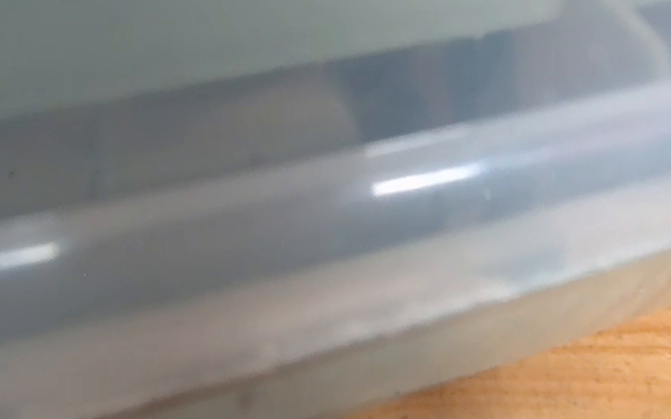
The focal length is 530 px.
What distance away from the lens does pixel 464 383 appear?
5.84 inches

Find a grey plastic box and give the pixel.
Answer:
(151, 238)

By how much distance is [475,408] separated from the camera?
5.73 inches

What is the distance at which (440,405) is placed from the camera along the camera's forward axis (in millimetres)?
145

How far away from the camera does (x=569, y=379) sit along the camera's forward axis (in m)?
0.151
